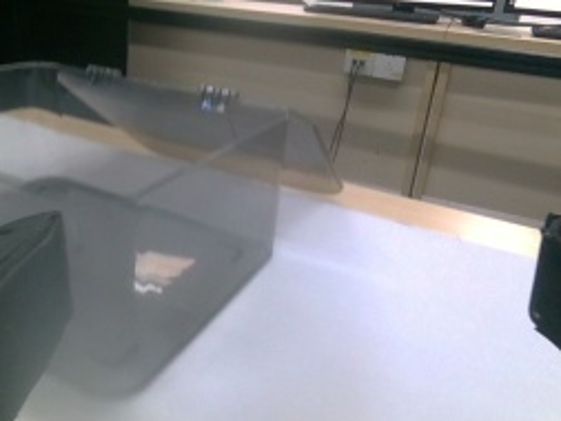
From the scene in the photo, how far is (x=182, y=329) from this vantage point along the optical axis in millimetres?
234

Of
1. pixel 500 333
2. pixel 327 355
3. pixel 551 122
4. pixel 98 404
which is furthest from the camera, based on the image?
pixel 551 122

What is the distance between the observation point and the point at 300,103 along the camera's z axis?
1.54 meters

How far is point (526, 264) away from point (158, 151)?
0.28 metres

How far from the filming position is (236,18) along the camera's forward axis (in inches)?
45.51

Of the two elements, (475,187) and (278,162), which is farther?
(475,187)

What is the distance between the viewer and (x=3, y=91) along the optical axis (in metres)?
0.35

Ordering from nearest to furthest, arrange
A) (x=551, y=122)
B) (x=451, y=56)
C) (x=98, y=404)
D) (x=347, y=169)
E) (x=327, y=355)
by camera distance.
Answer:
1. (x=98, y=404)
2. (x=327, y=355)
3. (x=451, y=56)
4. (x=551, y=122)
5. (x=347, y=169)

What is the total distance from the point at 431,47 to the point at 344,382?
92.8 cm

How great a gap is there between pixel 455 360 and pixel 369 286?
0.224 ft

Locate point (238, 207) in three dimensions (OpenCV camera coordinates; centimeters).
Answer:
(-2.2, -0.2, 25.2)

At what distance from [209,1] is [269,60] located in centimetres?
40.8

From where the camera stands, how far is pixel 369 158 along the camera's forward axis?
1.53 m

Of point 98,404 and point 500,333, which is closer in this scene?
point 98,404

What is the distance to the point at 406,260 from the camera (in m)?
0.34

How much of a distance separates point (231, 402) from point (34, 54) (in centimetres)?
154.4

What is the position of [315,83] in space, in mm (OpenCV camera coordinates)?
(108, -396, 1488)

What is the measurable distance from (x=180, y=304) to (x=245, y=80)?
4.705ft

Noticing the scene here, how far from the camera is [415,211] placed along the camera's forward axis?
462 mm

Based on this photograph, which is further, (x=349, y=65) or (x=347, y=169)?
(x=347, y=169)

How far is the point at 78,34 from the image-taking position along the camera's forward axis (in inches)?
52.80

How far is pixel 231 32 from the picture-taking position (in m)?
1.17

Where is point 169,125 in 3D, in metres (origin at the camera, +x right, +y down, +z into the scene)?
(-0.081, -0.063, 0.348)
